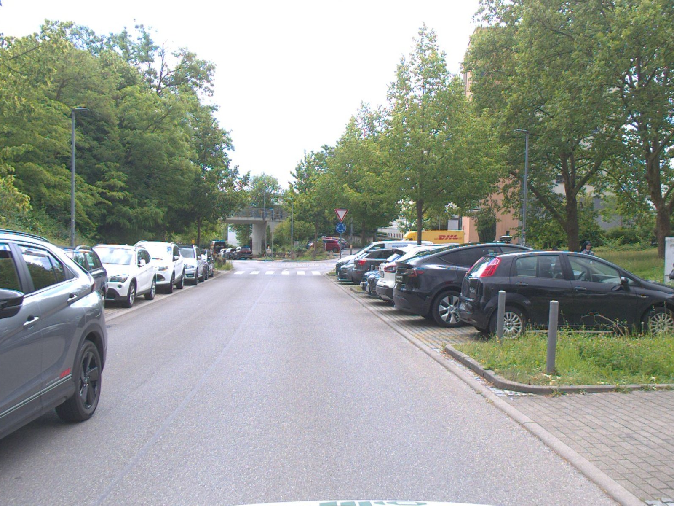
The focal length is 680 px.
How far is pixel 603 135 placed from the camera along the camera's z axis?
118 feet

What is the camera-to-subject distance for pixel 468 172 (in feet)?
76.5

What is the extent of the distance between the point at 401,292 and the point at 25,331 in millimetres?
9722

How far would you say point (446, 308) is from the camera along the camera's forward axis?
44.0ft

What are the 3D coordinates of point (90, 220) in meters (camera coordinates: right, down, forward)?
(-12.33, -1.54, 34.03)

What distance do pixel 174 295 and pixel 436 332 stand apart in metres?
12.8

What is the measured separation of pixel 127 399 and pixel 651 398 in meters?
5.34

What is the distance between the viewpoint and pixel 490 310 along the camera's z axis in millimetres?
11193

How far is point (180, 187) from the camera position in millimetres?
39266

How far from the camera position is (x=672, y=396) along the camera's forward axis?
273 inches

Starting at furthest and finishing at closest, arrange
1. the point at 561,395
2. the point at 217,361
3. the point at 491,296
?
the point at 491,296 > the point at 217,361 > the point at 561,395

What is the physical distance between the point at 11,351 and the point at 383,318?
11.3 m

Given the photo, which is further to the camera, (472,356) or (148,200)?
(148,200)

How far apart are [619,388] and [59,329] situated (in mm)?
5596

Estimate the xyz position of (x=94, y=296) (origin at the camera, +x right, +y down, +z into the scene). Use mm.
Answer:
(-2291, 393, 6438)

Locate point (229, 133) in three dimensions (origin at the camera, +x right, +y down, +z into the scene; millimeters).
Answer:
(-7116, -7496, 44958)

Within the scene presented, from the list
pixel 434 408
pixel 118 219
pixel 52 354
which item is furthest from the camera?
pixel 118 219

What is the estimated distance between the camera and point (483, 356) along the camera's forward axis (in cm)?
917

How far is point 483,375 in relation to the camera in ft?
27.3

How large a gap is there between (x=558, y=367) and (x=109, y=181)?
30694 mm

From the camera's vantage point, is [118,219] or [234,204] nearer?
[118,219]

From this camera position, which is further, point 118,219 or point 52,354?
point 118,219

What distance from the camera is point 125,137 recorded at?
3557 centimetres
